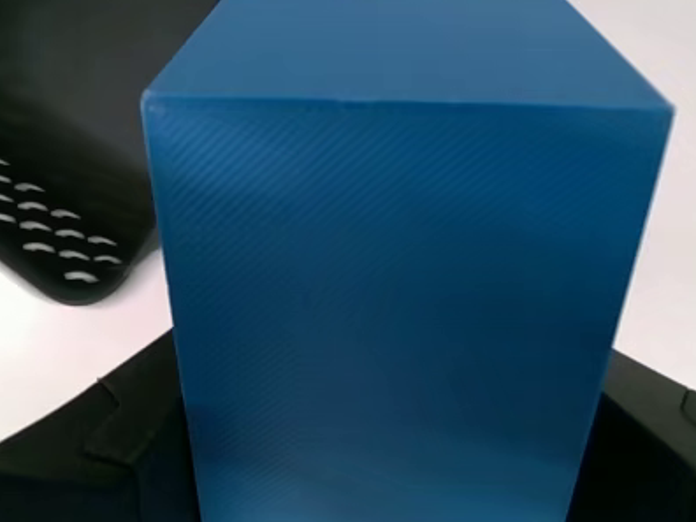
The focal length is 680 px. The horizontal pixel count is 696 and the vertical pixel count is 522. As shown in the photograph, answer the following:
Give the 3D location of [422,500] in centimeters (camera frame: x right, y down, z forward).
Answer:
(0.8, 2.6, 7.7)

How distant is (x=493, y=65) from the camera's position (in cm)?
6.0

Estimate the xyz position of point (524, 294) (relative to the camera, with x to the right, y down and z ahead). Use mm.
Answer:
(16, 3, 62)

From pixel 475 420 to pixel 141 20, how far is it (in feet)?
0.743

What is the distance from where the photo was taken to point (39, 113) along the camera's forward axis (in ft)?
0.847

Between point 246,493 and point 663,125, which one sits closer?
point 663,125

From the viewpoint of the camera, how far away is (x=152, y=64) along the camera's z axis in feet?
0.824

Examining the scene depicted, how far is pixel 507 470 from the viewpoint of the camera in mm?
74

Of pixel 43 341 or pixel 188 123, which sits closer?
pixel 188 123

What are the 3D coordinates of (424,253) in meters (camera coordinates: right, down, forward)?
(0.007, -0.001, 0.060)

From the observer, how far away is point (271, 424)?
71 millimetres

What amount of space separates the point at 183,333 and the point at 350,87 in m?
0.028

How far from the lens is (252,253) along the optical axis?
0.060 meters

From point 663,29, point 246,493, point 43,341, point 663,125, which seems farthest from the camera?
point 43,341

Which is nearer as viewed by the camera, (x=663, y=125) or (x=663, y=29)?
(x=663, y=125)

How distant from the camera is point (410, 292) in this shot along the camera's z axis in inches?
2.44

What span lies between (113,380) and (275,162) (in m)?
0.034

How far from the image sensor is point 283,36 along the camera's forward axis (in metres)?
0.068

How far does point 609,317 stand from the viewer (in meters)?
0.063

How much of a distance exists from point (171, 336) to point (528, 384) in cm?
4.5

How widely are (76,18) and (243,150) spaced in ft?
0.764

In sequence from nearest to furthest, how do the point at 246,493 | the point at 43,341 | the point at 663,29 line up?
the point at 246,493 → the point at 663,29 → the point at 43,341
